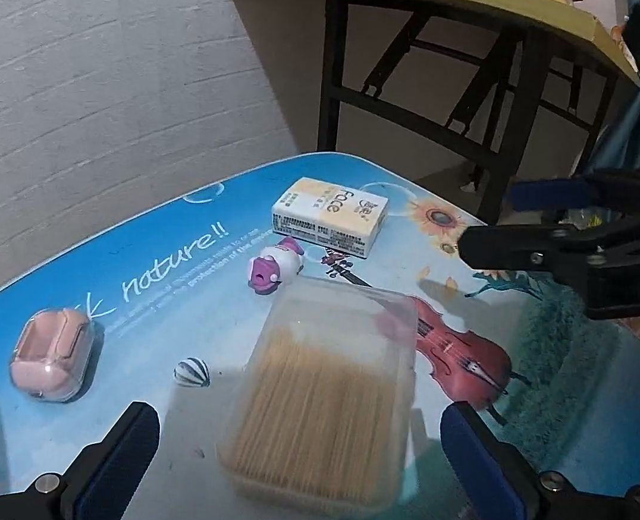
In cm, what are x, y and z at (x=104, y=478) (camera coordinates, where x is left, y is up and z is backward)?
(5.0, -5.0, -6.3)

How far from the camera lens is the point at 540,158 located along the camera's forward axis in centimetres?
127.0

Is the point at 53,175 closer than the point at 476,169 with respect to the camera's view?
Yes

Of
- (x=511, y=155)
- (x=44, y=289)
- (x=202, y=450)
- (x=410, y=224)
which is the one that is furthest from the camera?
(x=511, y=155)

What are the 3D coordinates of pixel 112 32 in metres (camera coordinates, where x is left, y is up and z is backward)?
(0.325, 0.386, -0.442)

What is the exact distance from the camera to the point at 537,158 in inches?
50.55

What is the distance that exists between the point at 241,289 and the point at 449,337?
114 mm

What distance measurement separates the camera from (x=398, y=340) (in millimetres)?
174

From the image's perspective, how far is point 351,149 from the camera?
997 millimetres

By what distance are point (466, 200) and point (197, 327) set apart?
1.35 metres

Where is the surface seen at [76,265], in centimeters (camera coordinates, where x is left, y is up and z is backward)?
(16.3, 0.1, -20.7)

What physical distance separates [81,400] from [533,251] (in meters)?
0.20

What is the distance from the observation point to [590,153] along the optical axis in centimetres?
94.5

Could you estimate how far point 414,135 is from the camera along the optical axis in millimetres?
1137

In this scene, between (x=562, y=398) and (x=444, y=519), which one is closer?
(x=444, y=519)

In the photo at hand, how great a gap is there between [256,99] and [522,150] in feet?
1.72

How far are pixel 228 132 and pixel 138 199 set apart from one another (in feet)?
0.75

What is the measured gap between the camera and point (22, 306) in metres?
0.18

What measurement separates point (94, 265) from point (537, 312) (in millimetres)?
282

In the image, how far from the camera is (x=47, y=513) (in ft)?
0.15

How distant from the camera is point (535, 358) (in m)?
0.17

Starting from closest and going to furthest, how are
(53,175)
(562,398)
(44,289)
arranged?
(562,398) < (44,289) < (53,175)

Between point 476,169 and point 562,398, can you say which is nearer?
point 562,398
